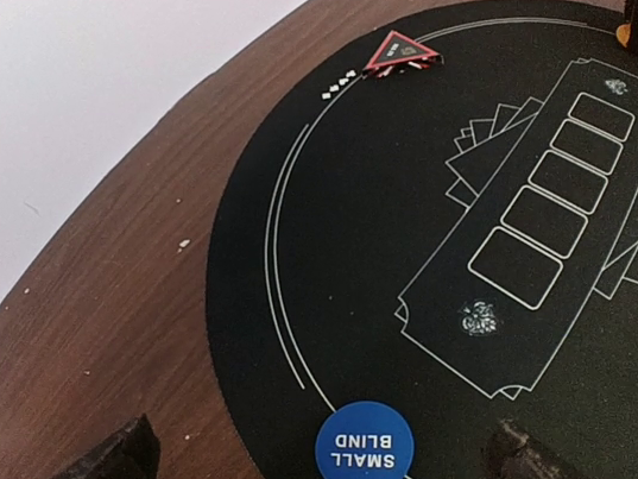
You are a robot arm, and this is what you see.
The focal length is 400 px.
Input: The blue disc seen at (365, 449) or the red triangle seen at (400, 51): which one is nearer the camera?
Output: blue disc
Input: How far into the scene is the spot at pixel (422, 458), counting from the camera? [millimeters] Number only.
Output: 166
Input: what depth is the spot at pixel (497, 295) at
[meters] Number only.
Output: 0.195
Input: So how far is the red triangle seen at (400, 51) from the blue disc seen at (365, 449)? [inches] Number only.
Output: 11.8
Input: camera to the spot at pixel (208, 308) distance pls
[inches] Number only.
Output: 9.9
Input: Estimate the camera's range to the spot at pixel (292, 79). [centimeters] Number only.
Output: 35.8
